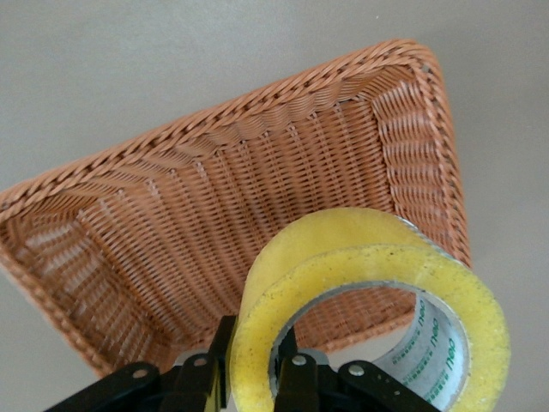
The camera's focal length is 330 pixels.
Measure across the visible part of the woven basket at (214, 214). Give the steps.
True size ≈ 33.7 cm
Edges: (26, 292), (453, 143)
Size in pixels = √((453 − 26)² + (292 − 143)²) = 452 px
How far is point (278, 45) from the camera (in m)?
0.26
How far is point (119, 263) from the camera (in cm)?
31.2
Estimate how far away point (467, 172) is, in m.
0.32
